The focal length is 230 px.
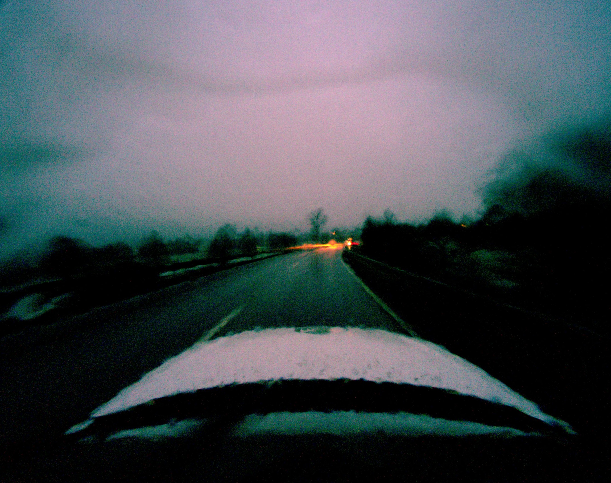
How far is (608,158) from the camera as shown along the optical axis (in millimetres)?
5405

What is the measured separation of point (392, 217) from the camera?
132 ft

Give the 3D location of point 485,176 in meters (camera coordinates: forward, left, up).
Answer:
(8.41, -6.47, 2.31)

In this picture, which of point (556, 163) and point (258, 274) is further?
point (258, 274)

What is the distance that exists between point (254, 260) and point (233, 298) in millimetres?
13765

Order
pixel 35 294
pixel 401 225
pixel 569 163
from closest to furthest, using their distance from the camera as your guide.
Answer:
pixel 35 294, pixel 569 163, pixel 401 225

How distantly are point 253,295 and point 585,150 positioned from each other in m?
9.45

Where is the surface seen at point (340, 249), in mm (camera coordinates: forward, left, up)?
(20529, -2775, -835)

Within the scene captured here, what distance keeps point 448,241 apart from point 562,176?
16290 millimetres

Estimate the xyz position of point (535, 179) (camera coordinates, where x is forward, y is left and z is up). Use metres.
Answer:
(7.16, -7.06, 1.87)

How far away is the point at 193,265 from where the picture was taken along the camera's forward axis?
34.6ft

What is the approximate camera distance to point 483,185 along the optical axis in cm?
840

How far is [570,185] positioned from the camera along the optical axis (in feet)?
21.2

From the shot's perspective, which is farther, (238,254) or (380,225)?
(380,225)

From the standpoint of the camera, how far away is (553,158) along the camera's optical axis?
6555mm

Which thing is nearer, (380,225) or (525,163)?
(525,163)

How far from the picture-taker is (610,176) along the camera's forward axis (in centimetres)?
532

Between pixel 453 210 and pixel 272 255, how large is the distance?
1905 cm

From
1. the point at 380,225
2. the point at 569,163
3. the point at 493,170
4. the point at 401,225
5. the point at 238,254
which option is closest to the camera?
the point at 569,163

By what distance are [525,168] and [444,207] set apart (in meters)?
14.9

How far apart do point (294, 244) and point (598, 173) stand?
58.0m

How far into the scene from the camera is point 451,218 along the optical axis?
22408mm

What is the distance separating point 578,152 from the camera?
618 cm
